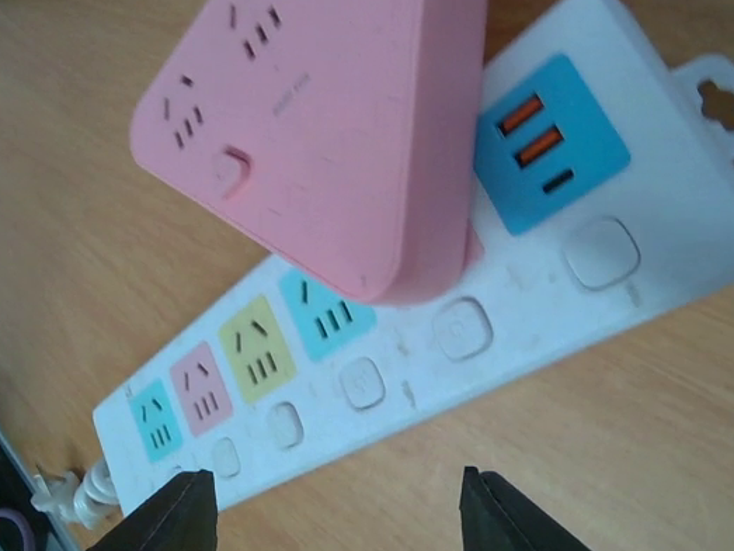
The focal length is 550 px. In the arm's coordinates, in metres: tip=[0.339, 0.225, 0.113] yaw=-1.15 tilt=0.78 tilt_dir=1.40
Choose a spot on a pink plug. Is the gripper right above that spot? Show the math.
Pink plug: pixel (324, 111)
Where the gripper would land: (543, 398)
Error right in the picture ≈ -0.036 m
Error up in the picture ≈ 0.081 m
Picture right, in the arm's axes = (cos(yaw), sin(yaw)) = (cos(-1.15), sin(-1.15)) = (0.408, -0.913)
Picture up, in the arm's axes = (-sin(yaw), cos(yaw)) = (0.913, 0.408)
Move = error right * picture right + error up * picture up = -0.036 * (0.408, -0.913) + 0.081 * (0.913, 0.408) = (0.059, 0.066) m
Target = tip + move = (0.339, 0.225) + (0.059, 0.066) = (0.398, 0.291) m
Length of the move = sqrt(0.059^2 + 0.066^2) = 0.089 m
Lined up (within 0.02 m)? 0.089 >= 0.02, so no
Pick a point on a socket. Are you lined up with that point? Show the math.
Socket: pixel (521, 321)
Where the gripper would land: (543, 398)
Error right in the picture ≈ 0.005 m, after correcting for the viewing angle (in raw pixels, the point is left of the landing spot)
Error up in the picture ≈ 0.026 m
Picture right, in the arm's axes = (cos(yaw), sin(yaw)) = (cos(-1.15), sin(-1.15)) = (0.408, -0.913)
Picture up, in the arm's axes = (-sin(yaw), cos(yaw)) = (0.913, 0.408)
Move = error right * picture right + error up * picture up = 0.005 * (0.408, -0.913) + 0.026 * (0.913, 0.408) = (0.026, 0.006) m
Target = tip + move = (0.339, 0.225) + (0.026, 0.006) = (0.365, 0.231) m
Length of the move = sqrt(0.026^2 + 0.006^2) = 0.027 m
Lined up (within 0.02 m)? 0.027 >= 0.02, so no
